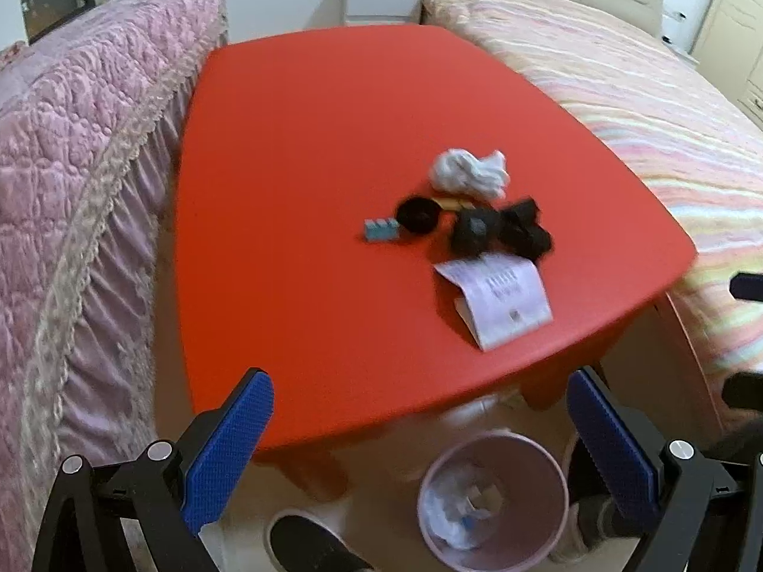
Q1. in terms of distance from the camera, is the black round lid farther or closer than the pink waste bin at (493, 504)?
A1. closer

Q2. Toward the pink waste bin at (493, 504): does the crumpled white tissue go closer to the camera or farther from the camera?
A2. farther

Q3. Against the pale pink paper packet, is the pink waste bin at (493, 504) farther from or nearer to the camera? Reply farther or closer.
A3. farther

Q4. In the image, should the black round lid move up or down to reach the pink waste bin at (493, 504)?
A4. down

Q5. Robot gripper fingers open to 0.8 in: is the crumpled white tissue narrow enough to fit between them? Answer yes or no.
A5. no

Q6. In the picture, does the path from the pale pink paper packet to the crumpled white tissue go down or up?
A6. up

